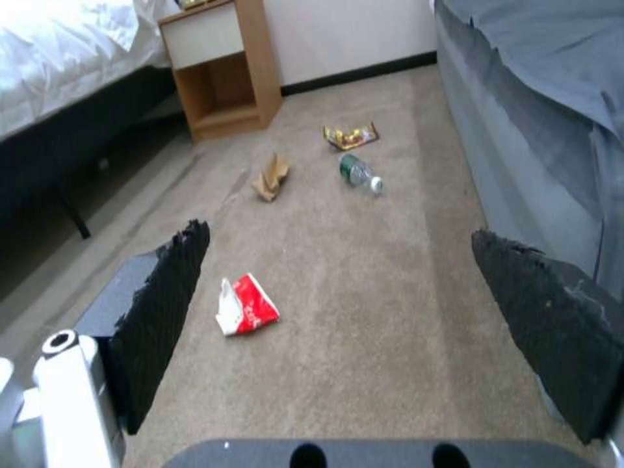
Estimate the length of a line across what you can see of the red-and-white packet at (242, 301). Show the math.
Real size ≈ 10.7 cm
Edges: (218, 312), (265, 293)
Apparent size = √((265 − 218)² + (312 − 293)²) = 51 px
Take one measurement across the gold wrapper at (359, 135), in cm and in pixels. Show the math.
Real size ≈ 19.5 cm
Edges: (325, 139), (378, 134)
Apparent size = √((378 − 325)² + (139 − 134)²) = 53 px
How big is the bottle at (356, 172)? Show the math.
Real size ≈ 15.4 cm
Edges: (340, 156), (378, 194)
Apparent size = √((378 − 340)² + (194 − 156)²) = 54 px
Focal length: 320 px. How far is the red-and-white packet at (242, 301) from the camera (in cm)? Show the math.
Depth = focal length × real size / apparent size = 320 × 10.7 / 51 = 67.1 cm
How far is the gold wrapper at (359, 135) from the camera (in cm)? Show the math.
Depth = focal length × real size / apparent size = 320 × 19.5 / 53 = 117.7 cm
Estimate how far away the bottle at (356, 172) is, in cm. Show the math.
Depth = focal length × real size / apparent size = 320 × 15.4 / 54 = 91.3 cm
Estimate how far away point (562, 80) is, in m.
0.325
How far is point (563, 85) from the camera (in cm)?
31.8
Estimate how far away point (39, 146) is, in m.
0.975
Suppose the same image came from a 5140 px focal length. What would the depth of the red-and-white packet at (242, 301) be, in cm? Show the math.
Depth = focal length × real size / apparent size = 5140 × 10.7 / 51 = 1078.4 cm
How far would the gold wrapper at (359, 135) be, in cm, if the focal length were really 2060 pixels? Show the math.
Depth = focal length × real size / apparent size = 2060 × 19.5 / 53 = 757.9 cm
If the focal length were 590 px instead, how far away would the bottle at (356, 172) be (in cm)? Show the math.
Depth = focal length × real size / apparent size = 590 × 15.4 / 54 = 168.3 cm
